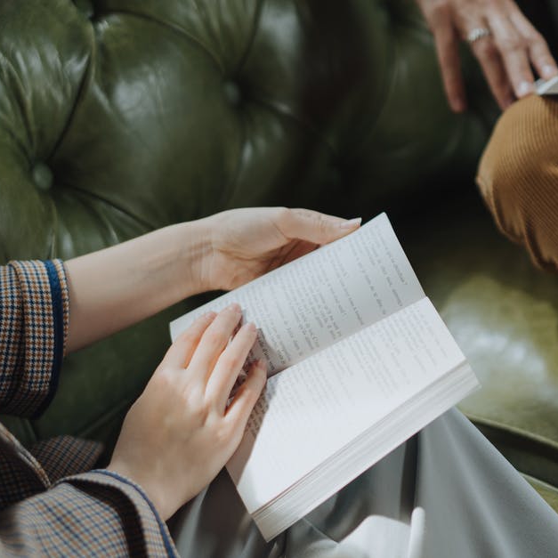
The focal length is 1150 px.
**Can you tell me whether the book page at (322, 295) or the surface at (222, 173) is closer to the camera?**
The book page at (322, 295).

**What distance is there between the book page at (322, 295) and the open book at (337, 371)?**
6.8 centimetres.

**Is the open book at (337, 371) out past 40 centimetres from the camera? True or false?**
True.

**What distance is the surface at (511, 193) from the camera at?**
114.6 centimetres.

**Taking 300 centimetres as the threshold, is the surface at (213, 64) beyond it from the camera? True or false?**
False.

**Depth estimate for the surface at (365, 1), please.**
132.6 centimetres.

